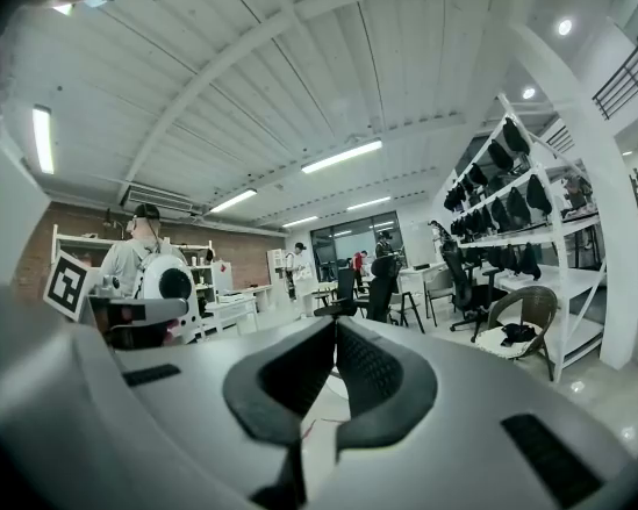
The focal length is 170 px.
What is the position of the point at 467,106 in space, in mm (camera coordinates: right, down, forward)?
(1963, -1955, 1325)

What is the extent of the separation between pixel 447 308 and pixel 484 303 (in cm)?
113.4

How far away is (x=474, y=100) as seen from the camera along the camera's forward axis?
45.02 inches

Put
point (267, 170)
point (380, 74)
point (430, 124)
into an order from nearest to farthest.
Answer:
point (380, 74)
point (430, 124)
point (267, 170)

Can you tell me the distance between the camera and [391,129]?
2.020 metres

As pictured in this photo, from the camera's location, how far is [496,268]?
1.252 meters

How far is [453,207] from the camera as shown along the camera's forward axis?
2026 millimetres

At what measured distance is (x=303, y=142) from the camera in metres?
2.217

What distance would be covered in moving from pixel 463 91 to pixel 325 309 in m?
3.582

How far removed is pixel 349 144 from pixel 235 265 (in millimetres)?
4321

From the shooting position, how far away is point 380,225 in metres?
4.415

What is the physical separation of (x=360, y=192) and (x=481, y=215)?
319.2cm

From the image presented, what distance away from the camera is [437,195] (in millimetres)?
4104

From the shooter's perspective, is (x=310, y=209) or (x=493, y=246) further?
(x=310, y=209)

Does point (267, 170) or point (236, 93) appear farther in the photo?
point (267, 170)

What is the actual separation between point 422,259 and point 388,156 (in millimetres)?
2962

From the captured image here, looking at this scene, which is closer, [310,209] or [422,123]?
[422,123]

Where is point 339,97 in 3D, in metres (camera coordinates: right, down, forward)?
(0.190, -1.729, 1.457)

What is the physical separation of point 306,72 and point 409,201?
4.194 meters

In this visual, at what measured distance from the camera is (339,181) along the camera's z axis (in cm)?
367.8

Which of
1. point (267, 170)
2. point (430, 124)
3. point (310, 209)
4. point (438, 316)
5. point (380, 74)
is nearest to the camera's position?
point (380, 74)

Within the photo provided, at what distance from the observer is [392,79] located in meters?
1.191

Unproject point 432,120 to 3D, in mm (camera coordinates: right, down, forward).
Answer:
(1609, -1912, 1739)
